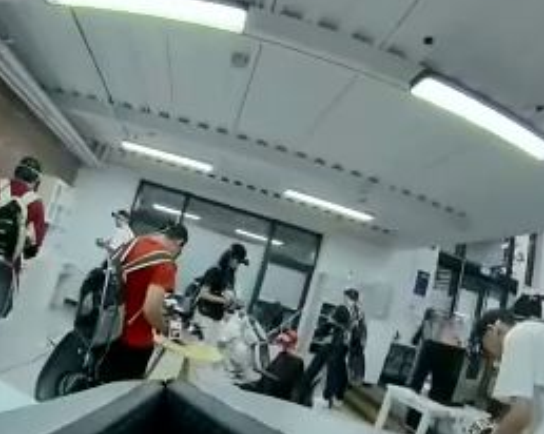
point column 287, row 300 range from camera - 477.2 centimeters
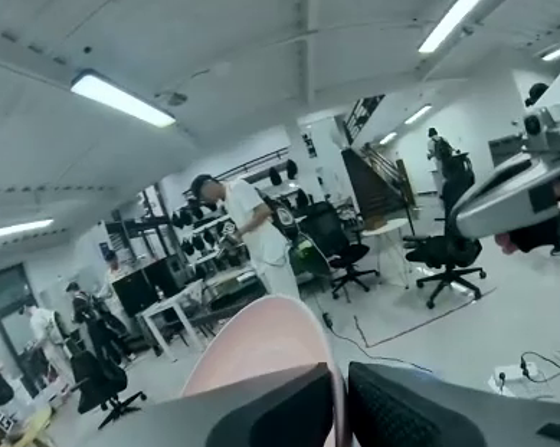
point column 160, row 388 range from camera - 198.1 centimeters
